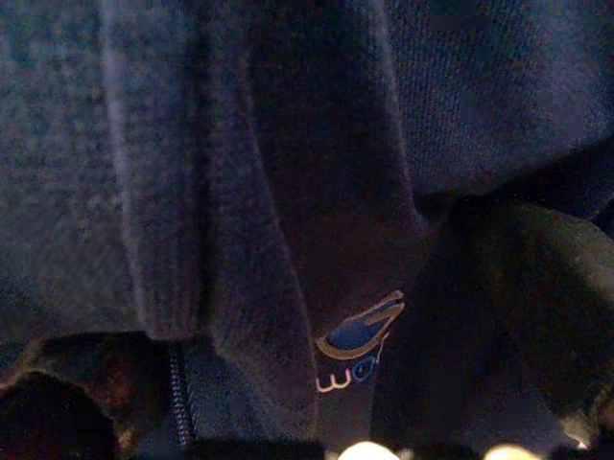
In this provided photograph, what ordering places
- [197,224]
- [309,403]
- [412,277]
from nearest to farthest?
[197,224]
[309,403]
[412,277]

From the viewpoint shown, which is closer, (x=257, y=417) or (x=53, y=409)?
(x=53, y=409)

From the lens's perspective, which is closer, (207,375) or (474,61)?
(474,61)

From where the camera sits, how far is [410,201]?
0.062m

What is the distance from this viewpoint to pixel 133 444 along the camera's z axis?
2.42 inches

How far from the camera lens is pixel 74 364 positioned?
0.056 m

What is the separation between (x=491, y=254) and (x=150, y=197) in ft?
0.217

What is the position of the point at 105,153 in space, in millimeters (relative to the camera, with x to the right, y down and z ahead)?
(-25, -9, 47)

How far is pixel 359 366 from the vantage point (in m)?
0.119

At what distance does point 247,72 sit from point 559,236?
5.7cm

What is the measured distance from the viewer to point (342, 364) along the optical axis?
11.5cm

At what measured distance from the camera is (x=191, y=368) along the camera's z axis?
0.270ft

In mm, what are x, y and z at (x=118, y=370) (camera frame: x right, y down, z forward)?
(-30, 22, 60)

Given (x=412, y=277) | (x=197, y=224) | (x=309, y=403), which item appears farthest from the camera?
(x=412, y=277)

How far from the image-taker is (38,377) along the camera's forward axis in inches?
2.11

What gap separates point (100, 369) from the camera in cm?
5.7

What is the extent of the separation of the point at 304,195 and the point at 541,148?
0.044m

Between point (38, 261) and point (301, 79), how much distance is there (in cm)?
4.3

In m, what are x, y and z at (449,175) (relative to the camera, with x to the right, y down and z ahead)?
(0.024, -0.009, 0.065)

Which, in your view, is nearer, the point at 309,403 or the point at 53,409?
the point at 53,409

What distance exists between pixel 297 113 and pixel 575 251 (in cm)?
4.9

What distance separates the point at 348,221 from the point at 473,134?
0.082ft

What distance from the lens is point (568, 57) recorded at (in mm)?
63
